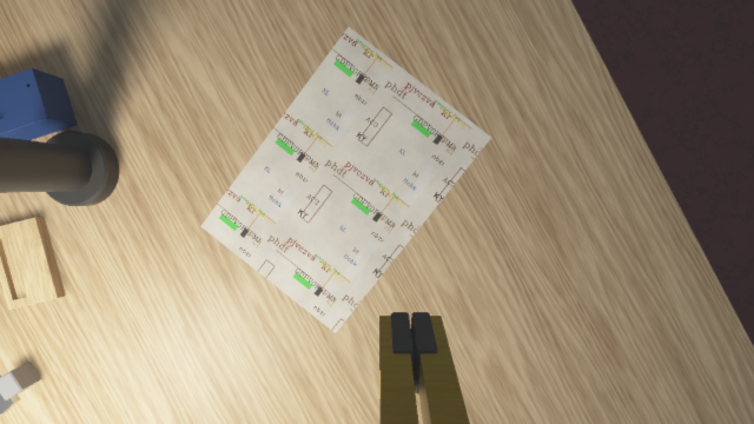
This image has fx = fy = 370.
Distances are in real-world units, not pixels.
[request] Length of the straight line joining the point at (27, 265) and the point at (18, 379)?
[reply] approx. 13.9 cm
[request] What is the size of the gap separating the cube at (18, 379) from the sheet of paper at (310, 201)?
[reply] approx. 28.7 cm
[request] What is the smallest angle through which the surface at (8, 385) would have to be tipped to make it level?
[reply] approx. 1 deg
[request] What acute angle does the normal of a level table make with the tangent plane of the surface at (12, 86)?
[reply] approx. 90 deg
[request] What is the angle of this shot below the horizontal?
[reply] approx. 86 deg
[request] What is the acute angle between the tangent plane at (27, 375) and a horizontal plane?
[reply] approx. 90 deg
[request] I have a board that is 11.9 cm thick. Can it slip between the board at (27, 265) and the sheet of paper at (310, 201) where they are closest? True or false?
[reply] true
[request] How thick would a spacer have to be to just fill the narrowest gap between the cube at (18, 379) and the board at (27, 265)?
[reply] approx. 7.2 cm
